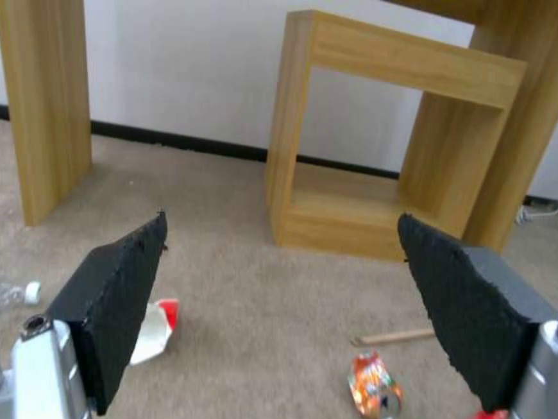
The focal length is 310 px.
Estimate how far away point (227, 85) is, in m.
1.317
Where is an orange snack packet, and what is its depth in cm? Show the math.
Pixel: (372, 394)
Endpoints: (354, 404), (392, 378)
Size in the image = √((392 - 354)² + (404 - 378)²) = 46 px
Actual size ≈ 8.0 cm
Distance = focal length · actual size / size in the image = 310 · 8.0 / 46 = 53.9 cm
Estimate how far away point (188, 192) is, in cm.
107.2
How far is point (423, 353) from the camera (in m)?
0.682
